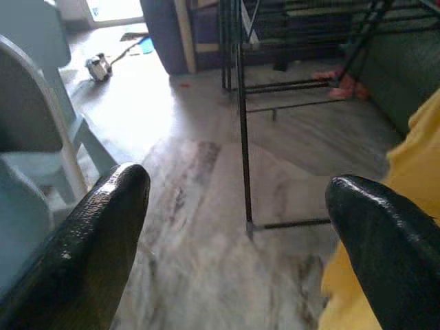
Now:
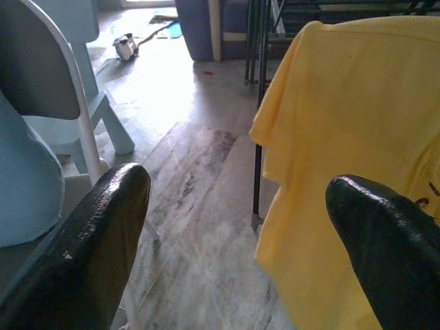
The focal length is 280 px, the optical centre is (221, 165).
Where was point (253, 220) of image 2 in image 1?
[247, 228]
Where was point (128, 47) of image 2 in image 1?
[101, 67]
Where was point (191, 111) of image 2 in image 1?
[172, 124]
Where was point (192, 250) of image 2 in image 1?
[190, 266]
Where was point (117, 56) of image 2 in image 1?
[91, 77]
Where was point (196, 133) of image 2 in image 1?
[180, 146]
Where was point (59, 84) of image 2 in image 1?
[38, 116]
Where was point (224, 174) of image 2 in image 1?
[213, 185]
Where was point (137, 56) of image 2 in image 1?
[111, 75]
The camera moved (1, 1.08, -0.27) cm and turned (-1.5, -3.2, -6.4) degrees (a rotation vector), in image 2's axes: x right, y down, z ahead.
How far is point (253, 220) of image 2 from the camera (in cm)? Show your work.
Same point in image 1: (247, 228)
Lens distortion: small
With the camera's turn undone = (247, 228) rotated by (1.5, 3.2, 6.4) degrees = (256, 224)
Shift in y = 224 - 220 = 4 px, too small to triangulate
Depth by eye ≈ 86.9 cm
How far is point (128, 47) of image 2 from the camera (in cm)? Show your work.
Same point in image 1: (101, 67)
Lens distortion: small
With the camera's turn undone = (101, 67) rotated by (1.5, 3.2, 6.4) degrees = (130, 49)
Shift in x = 130 - 128 = 2 px, too small to triangulate
Depth by eye ≈ 155.4 cm
